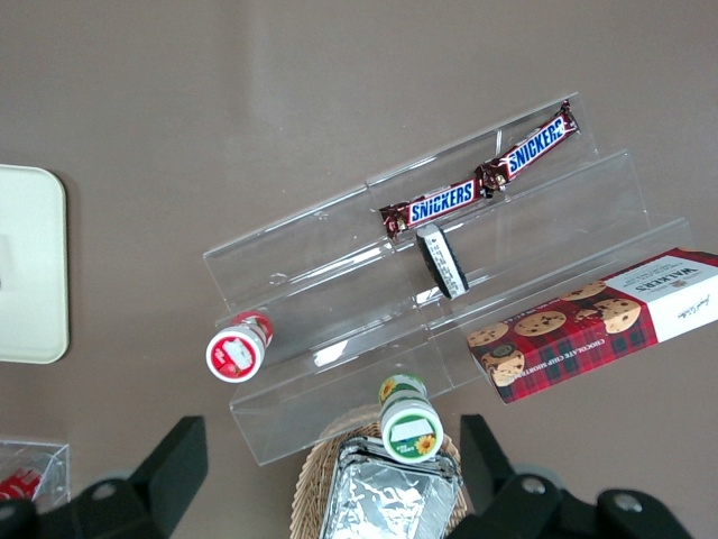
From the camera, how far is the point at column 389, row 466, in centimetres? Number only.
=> 54.7
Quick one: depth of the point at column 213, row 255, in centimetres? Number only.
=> 57.1
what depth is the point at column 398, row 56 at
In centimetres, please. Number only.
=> 54.5
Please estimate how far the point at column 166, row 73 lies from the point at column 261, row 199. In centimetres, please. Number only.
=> 18.6
